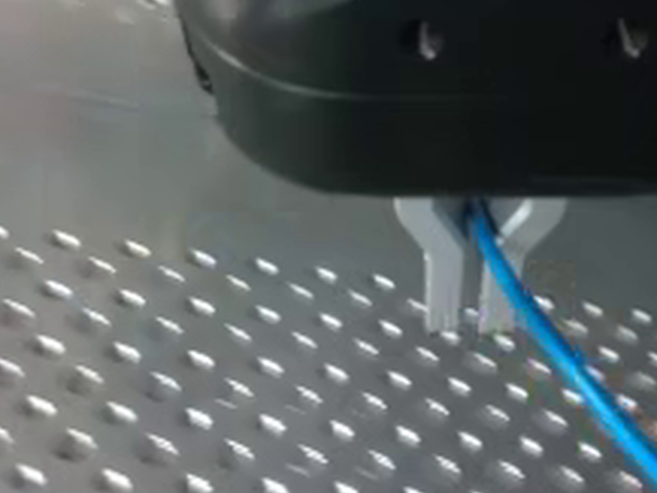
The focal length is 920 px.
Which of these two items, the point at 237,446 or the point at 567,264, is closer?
the point at 237,446

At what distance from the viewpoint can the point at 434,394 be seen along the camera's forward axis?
0.280 meters

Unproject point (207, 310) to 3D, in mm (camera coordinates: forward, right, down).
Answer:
(282, -37, 19)

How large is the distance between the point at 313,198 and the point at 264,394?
0.088 metres

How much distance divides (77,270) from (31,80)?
8.9 centimetres

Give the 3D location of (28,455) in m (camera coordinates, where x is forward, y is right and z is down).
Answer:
(0.236, -0.074, 0.052)

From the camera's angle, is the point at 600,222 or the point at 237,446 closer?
the point at 237,446

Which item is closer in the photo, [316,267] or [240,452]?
[240,452]

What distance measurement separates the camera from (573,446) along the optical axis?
27.9 cm

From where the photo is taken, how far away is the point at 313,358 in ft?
0.912

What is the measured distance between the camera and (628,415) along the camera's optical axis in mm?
285

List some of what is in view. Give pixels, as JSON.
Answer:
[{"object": "blue cable", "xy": [600, 403]}]

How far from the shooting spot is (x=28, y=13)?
0.358 meters

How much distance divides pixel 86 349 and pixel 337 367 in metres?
0.072

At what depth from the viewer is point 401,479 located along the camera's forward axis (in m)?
0.256

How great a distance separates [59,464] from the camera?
0.236 meters

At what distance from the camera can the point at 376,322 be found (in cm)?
29.5

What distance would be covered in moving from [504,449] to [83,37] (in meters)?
0.218
